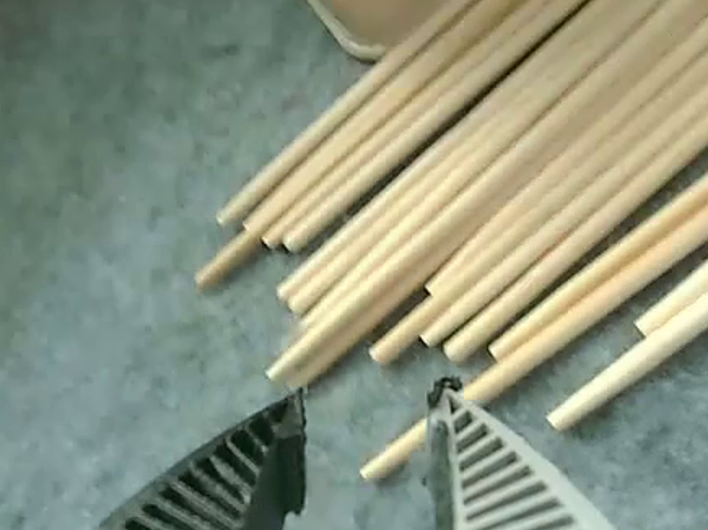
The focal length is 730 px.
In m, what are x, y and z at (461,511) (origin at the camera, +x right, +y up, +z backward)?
(0.014, -0.032, -0.095)

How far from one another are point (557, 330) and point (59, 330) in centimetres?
18.9

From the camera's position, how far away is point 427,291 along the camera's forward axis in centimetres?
19.8

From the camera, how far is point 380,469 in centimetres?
18.7

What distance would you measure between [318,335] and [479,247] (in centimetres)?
5.0

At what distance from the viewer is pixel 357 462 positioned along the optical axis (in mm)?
195

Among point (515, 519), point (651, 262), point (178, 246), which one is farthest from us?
point (178, 246)

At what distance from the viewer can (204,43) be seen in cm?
27.5

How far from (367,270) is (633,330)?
0.230ft

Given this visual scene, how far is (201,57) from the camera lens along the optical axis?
0.273m

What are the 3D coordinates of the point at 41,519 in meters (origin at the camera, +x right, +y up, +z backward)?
(-0.109, -0.089, -0.251)

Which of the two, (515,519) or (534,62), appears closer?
(515,519)

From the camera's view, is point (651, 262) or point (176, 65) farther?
point (176, 65)

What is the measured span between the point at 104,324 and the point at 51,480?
0.058 meters

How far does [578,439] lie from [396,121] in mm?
99

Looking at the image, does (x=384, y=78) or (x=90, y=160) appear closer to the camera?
(x=384, y=78)

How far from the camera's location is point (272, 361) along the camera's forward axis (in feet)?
0.717

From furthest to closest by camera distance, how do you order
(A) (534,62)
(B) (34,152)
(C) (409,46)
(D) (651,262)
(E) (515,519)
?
(B) (34,152) → (C) (409,46) → (A) (534,62) → (D) (651,262) → (E) (515,519)

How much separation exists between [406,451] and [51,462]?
0.467ft

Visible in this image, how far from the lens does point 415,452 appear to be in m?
0.187

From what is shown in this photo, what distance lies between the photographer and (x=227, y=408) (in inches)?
8.76

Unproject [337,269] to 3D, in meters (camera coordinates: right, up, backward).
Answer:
(-0.005, -0.001, -0.208)

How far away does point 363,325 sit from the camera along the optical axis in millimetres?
201
